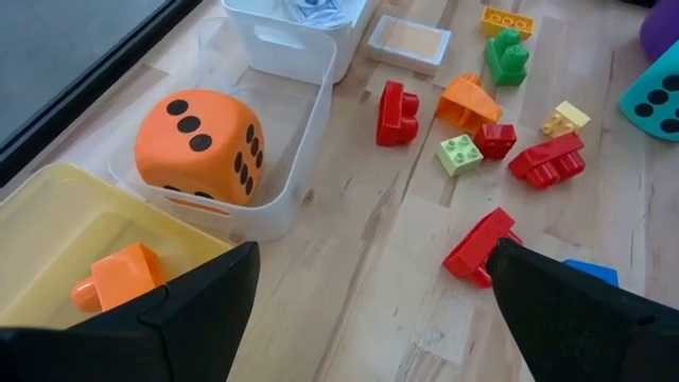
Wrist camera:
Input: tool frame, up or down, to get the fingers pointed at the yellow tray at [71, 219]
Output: down
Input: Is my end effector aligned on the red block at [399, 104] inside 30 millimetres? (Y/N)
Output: N
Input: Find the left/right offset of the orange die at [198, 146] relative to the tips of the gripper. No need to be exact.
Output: 117 millimetres to the left
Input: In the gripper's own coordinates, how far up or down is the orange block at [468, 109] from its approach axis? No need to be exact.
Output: 17 millimetres up
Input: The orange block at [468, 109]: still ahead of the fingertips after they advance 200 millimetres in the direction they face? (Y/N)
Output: Y
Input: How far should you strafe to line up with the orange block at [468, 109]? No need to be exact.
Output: 119 millimetres to the right
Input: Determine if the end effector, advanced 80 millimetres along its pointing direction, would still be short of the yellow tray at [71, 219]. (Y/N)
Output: Y
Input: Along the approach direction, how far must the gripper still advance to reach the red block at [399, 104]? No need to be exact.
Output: 265 millimetres
